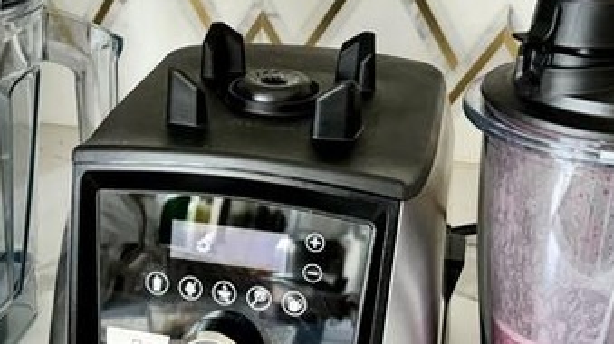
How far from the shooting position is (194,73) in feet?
2.10

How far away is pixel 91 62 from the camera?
2.34 feet

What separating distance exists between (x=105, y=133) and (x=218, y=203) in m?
0.07

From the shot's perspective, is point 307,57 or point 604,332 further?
point 307,57

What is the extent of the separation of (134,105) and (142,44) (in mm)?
438

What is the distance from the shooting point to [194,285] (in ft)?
1.78

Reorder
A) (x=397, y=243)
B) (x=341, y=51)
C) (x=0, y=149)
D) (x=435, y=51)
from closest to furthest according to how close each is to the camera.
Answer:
1. (x=397, y=243)
2. (x=341, y=51)
3. (x=0, y=149)
4. (x=435, y=51)

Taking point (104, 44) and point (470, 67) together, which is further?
point (470, 67)

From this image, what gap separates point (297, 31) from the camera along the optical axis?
0.98 m

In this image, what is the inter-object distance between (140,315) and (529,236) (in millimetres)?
202

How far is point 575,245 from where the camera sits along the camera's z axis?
0.54 m

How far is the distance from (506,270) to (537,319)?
0.10ft

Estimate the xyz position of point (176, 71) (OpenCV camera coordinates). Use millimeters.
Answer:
(-66, -51, 542)

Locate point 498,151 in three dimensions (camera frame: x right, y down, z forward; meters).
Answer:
(0.10, -0.01, 0.56)

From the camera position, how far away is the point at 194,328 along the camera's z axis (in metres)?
0.55

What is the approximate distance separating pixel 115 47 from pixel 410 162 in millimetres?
277

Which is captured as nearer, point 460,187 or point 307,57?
point 307,57

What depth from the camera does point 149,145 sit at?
53 cm

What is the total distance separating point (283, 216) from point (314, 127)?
0.16 ft

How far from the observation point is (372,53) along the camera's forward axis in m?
0.62

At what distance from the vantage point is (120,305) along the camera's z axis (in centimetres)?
55

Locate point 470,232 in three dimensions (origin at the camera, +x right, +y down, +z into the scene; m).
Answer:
(0.11, 0.04, 0.76)

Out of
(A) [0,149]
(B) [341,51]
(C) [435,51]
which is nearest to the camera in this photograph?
(B) [341,51]
